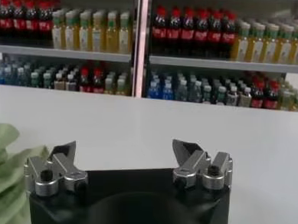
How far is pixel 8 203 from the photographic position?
27.0 cm

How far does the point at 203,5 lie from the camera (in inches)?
58.77

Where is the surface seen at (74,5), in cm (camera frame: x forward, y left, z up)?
(151.3, 46.4, 66.5)

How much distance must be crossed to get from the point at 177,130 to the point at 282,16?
58.10 inches

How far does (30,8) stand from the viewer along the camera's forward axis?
1258mm

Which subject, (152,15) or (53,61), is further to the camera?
(53,61)

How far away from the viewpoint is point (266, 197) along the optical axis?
328 mm

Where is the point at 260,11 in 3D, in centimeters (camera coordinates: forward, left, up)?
(153.6, -66.3, 60.4)

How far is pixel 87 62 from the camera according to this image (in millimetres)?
1552

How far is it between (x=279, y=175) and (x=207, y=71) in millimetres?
1280

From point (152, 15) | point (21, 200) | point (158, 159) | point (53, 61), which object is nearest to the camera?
point (21, 200)

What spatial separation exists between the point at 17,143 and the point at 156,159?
21.1 centimetres

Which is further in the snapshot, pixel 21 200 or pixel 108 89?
pixel 108 89

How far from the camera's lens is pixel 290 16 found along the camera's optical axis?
5.133 feet

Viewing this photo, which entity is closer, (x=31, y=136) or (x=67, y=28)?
(x=31, y=136)

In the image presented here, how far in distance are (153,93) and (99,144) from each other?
3.383ft

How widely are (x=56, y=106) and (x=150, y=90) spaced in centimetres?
94.1

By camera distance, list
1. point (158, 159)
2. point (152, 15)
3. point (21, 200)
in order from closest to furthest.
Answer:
point (21, 200) < point (158, 159) < point (152, 15)

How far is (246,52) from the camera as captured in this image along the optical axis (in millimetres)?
1323

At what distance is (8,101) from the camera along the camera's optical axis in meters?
0.479

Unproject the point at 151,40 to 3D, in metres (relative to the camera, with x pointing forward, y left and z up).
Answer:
(1.286, -0.009, 0.368)

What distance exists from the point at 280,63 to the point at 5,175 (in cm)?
137.1

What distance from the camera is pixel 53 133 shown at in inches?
15.72
